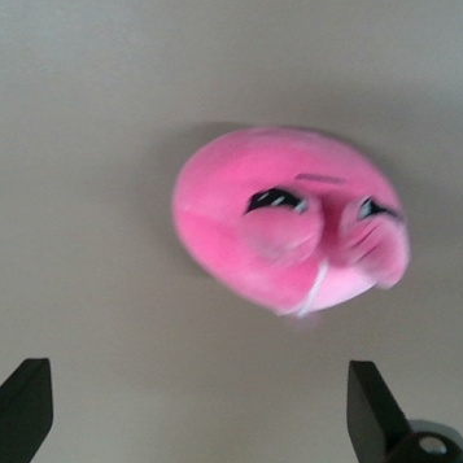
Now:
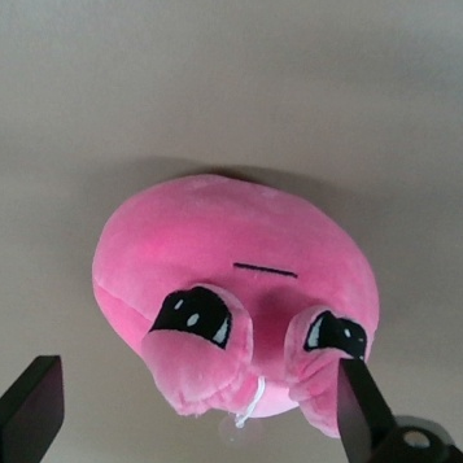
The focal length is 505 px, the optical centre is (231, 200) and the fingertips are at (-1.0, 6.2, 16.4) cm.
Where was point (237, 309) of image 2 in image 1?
[307, 197]
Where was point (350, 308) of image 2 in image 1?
[386, 206]
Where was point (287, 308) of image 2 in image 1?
[339, 204]
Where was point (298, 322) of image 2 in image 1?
[351, 206]
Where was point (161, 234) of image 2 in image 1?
[237, 160]
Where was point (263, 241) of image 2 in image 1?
[318, 159]
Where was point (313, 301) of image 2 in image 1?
[359, 198]
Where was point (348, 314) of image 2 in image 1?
[385, 205]
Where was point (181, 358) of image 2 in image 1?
[275, 220]
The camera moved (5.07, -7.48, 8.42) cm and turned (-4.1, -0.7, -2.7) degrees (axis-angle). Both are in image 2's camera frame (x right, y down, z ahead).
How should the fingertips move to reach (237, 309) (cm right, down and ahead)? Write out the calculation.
Match in image 1: (307, 197)
Lens distortion: small
Corrected for the turn = (307, 197) rotated by (4.1, 0.7, 2.7) degrees = (314, 165)
Parallax in y = 165 − 309 = -144 px
Pixels from centre = 165 − 200 = -35 px
Depth = (focal length × move down − pixels from centre × move ahead) ÷ parallax = (505 × (-7.48) − (-35) × 8.42) ÷ (-144) = (-3777.4 − (-294.7)) ÷ (-144) = -3482.7 ÷ (-144) = 24.2 cm
Right of the camera = (x − centre x) × depth ÷ focal length = (237 − 231) × 24.2 ÷ 505 = 0.3 cm
Down from the camera = (y − centre y) × depth ÷ focal length = (309 − 200) × 24.2 ÷ 505 = 5.2 cm
From the fingertips = (right, down, depth) − fingertips = (0.3, 5.2, 24.2) − (-1.0, 6.2, 16.4) = (1.3, -1.0, 7.8) cm
Between the fingers? no
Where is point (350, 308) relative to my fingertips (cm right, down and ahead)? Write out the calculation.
Match in image 1: (386, 206)
Lens distortion: small
Corrected for the turn = (386, 206) rotated by (4.1, 0.7, 2.7) degrees = (393, 177)
Parallax in y = 177 − 308 = -131 px
Pixels from centre = 177 − 200 = -23 px
Depth = (focal length × move down − pixels from centre × move ahead) ÷ parallax = (505 × (-7.48) − (-23) × 8.42) ÷ (-131) = (-3777.4 − (-193.66)) ÷ (-131) = -3583.74 ÷ (-131) = 27.4 cm
Right of the camera = (x − centre x) × depth ÷ focal length = (350 − 231) × 27.4 ÷ 505 = 6.5 cm
Down from the camera = (y − centre y) × depth ÷ focal length = (308 − 200) × 27.4 ÷ 505 = 5.9 cm
From the fingertips = (right, down, depth) − fingertips = (6.5, 5.9, 27.4) − (-1.0, 6.2, 16.4) = (7.5, -0.3, 11.0) cm
Between the fingers? no
